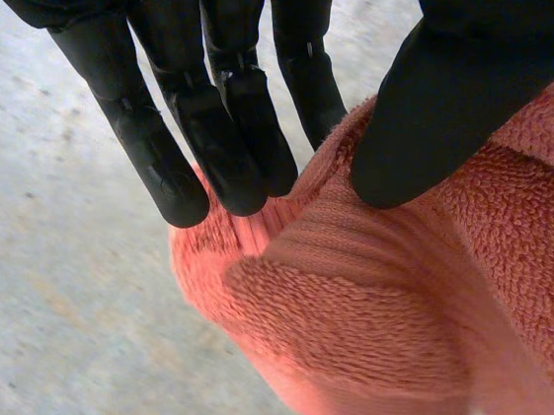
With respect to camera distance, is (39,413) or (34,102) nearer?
(39,413)

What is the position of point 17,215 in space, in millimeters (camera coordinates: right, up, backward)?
(-375, -12, -565)

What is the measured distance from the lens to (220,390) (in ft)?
1.60

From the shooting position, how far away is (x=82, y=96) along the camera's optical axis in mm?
618

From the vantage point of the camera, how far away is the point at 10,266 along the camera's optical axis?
21.38 inches

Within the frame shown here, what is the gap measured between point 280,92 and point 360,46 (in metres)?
0.15

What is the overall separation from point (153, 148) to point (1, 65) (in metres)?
0.69

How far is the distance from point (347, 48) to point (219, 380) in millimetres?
533

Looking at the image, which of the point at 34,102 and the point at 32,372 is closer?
the point at 32,372

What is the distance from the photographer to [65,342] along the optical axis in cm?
51.1

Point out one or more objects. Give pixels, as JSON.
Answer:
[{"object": "towel", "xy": [384, 314]}]

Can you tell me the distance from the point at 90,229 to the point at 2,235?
12.7 cm

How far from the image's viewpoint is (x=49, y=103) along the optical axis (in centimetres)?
61.8

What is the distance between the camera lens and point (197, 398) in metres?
0.49

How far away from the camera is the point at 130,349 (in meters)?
0.51

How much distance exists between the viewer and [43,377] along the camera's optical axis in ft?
1.64

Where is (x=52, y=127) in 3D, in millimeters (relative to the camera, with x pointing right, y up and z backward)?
(-345, 123, -605)

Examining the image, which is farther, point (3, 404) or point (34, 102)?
point (34, 102)
